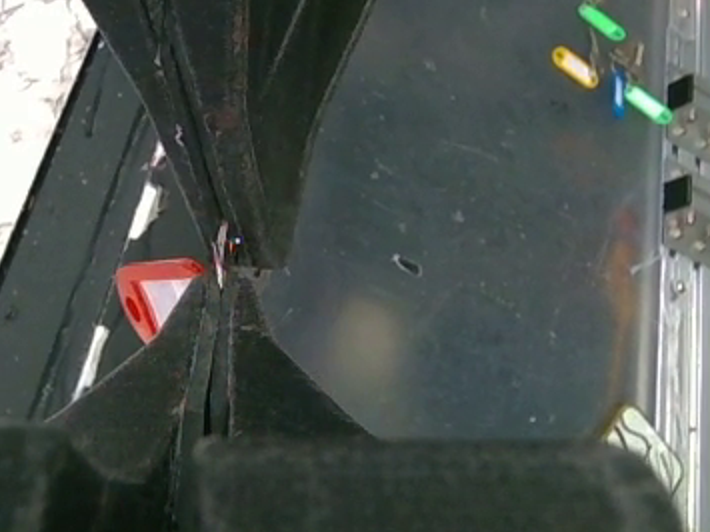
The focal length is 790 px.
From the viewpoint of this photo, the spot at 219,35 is 117 mm away.
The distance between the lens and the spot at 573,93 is 713 mm.
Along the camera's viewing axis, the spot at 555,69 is 710 mm out.
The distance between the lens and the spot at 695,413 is 694 mm.
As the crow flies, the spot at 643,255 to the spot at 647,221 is 34 mm.
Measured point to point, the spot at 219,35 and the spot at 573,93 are 644 mm apart.
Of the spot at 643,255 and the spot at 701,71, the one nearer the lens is the spot at 643,255.
